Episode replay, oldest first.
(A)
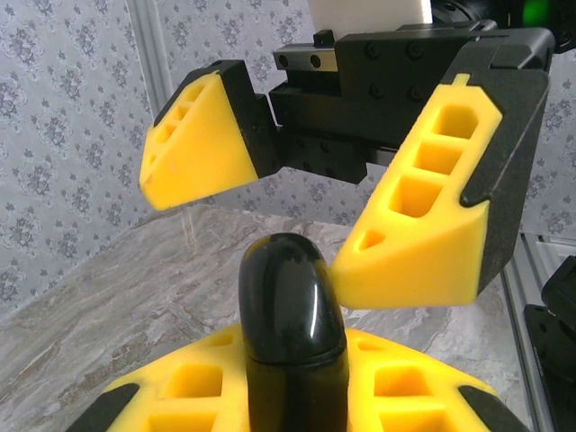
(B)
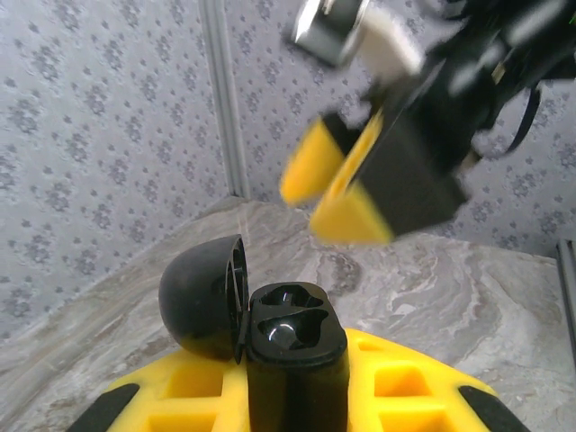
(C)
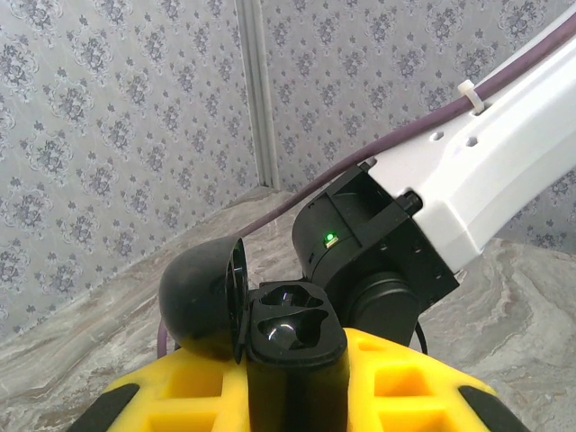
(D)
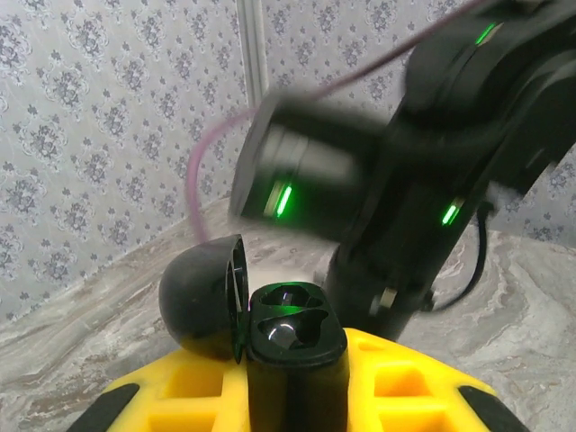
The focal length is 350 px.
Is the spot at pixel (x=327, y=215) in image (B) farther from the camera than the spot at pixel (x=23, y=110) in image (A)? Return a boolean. False
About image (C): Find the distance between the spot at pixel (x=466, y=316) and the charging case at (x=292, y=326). Roughly 49.8 centimetres
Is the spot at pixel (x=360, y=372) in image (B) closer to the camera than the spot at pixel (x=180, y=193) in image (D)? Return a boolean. True
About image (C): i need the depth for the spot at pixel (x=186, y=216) Roughly 78.5 centimetres
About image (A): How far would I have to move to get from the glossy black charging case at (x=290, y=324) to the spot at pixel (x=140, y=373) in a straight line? Roughly 3.0 centimetres
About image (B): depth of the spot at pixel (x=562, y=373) Roughly 41.5 centimetres
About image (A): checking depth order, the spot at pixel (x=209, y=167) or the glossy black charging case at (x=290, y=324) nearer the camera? The glossy black charging case at (x=290, y=324)
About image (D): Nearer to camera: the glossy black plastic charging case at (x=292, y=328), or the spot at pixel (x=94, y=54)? The glossy black plastic charging case at (x=292, y=328)
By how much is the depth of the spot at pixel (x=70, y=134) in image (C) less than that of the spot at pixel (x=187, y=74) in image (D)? 16.2 centimetres
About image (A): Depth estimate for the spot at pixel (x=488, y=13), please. Roughly 17.6 centimetres
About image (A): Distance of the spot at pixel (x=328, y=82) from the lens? Roughly 16.5 centimetres
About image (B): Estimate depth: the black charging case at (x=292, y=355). Roughly 6.3 centimetres
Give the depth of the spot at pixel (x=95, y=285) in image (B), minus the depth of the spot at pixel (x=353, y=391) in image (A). 56.1 centimetres
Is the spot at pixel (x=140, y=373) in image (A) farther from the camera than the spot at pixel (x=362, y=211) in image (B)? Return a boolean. False
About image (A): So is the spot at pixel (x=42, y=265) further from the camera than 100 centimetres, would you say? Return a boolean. False
